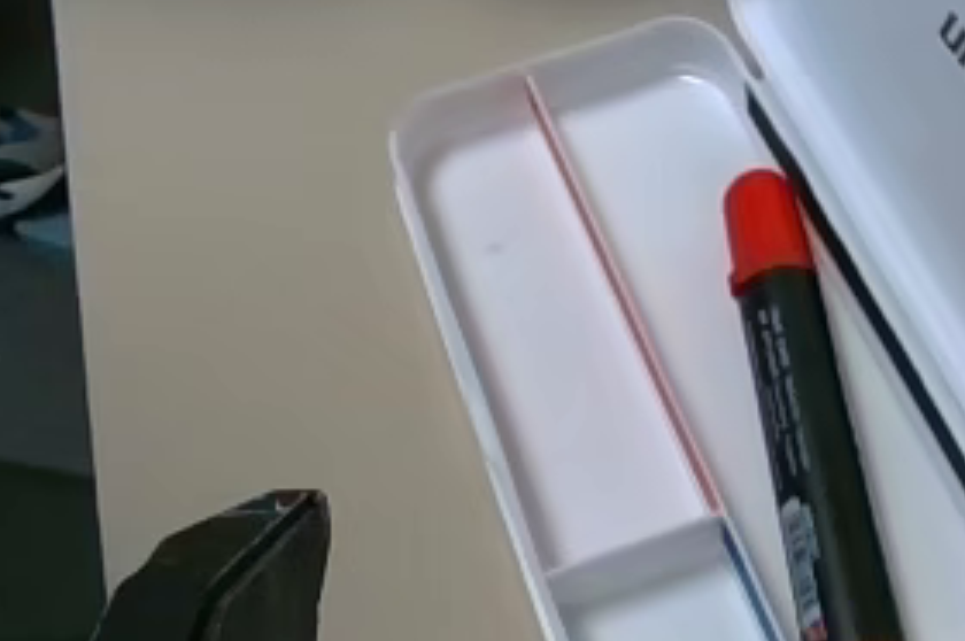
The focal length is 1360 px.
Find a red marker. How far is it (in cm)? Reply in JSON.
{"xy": [835, 566], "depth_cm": 24.5}
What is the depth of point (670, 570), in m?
0.262
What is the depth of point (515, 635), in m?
0.262
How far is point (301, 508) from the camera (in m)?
0.115
